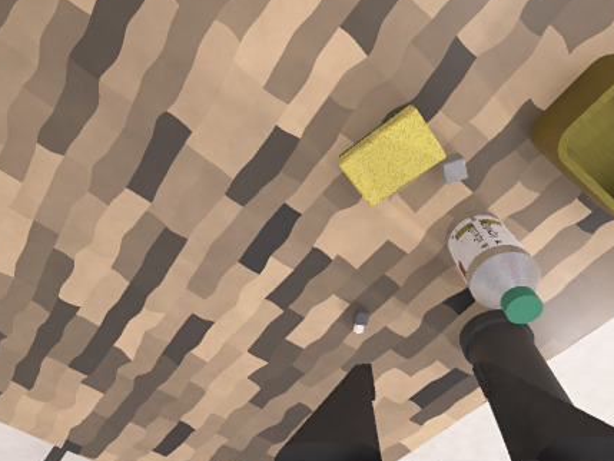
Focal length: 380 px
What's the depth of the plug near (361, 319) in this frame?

Approx. 0.472 metres

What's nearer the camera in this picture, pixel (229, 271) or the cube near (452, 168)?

The cube near (452, 168)

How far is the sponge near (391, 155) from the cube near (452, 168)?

Approx. 0.066 metres

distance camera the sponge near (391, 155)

Approx. 0.357 metres

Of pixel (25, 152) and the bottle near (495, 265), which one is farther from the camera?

Pixel (25, 152)

